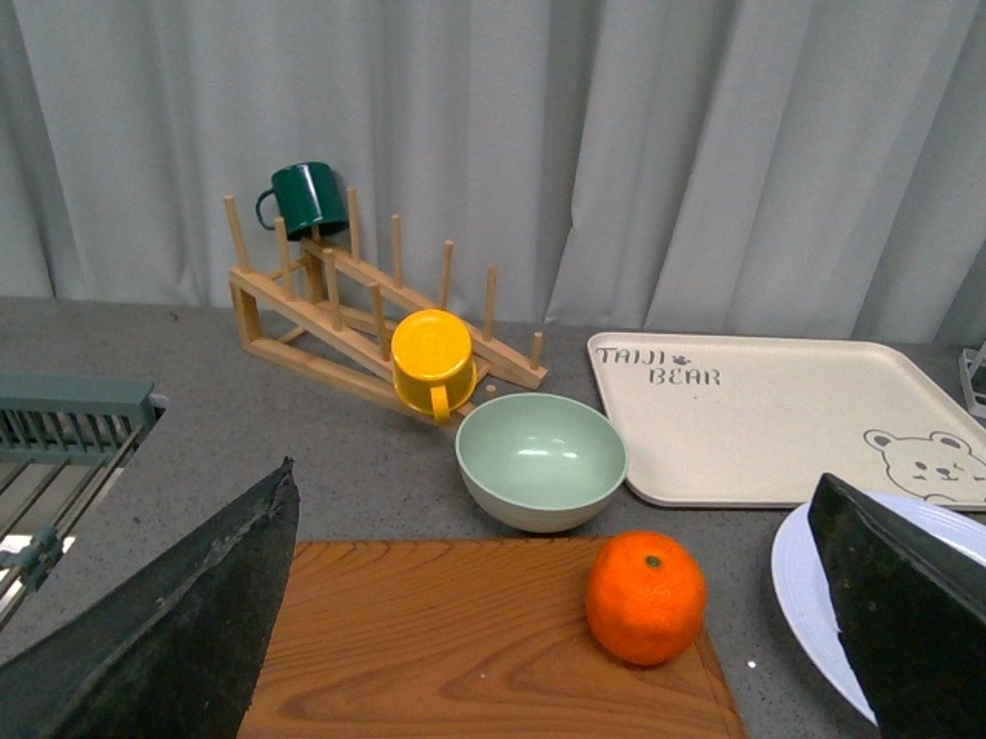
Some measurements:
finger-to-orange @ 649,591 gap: 28.3 cm
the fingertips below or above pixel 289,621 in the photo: Above
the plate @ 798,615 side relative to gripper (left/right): Right
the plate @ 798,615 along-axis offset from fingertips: 18.8 cm
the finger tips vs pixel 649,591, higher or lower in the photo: Higher
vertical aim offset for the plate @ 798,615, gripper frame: Down 26.5 cm
